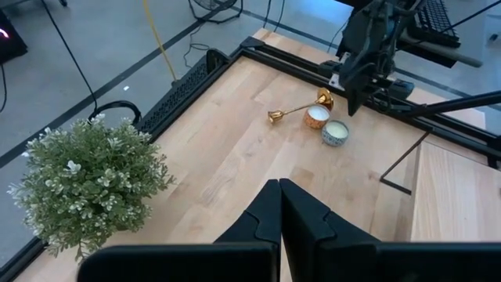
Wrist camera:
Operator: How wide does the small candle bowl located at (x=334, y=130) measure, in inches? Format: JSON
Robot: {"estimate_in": 2.5}
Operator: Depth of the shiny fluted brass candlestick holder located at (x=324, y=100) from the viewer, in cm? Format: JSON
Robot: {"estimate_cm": 64.7}
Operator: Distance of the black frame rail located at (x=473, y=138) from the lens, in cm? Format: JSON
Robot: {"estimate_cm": 66.6}
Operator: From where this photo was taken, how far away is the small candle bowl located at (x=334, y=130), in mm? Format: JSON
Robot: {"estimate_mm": 608}
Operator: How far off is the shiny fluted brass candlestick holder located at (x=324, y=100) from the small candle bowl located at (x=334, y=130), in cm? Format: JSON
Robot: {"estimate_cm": 8.8}
